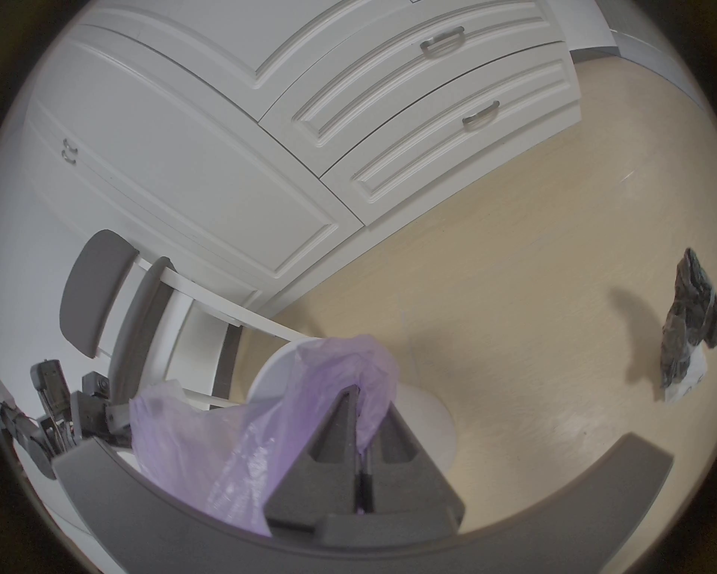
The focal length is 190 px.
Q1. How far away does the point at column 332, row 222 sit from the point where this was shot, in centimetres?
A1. About 50.7 cm

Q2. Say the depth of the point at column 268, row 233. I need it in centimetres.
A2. About 50.7 cm

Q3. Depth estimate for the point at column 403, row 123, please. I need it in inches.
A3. About 12.9 in

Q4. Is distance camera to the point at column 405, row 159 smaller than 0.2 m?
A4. No

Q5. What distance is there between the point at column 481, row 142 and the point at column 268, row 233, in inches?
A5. About 23.9 in

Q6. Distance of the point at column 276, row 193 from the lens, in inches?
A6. About 16.6 in

